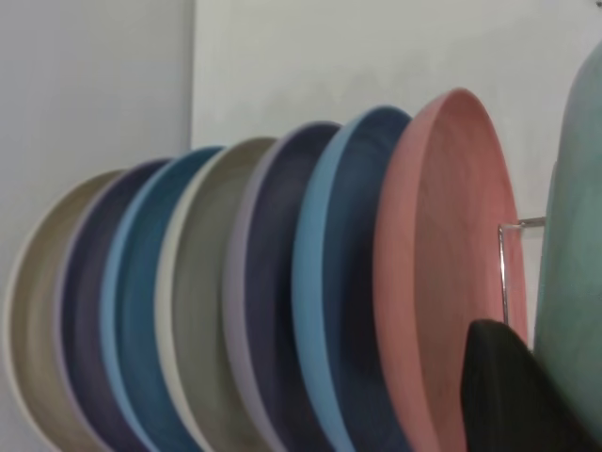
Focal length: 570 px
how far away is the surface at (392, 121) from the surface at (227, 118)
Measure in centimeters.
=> Around 26.5 centimeters.
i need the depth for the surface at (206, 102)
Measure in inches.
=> Close to 21.2 inches.
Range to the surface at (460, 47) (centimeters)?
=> Its depth is about 43.3 centimeters.
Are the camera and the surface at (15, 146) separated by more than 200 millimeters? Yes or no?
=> Yes
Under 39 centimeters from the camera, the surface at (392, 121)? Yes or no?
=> Yes
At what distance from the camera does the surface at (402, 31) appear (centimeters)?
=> That's 45.6 centimeters.
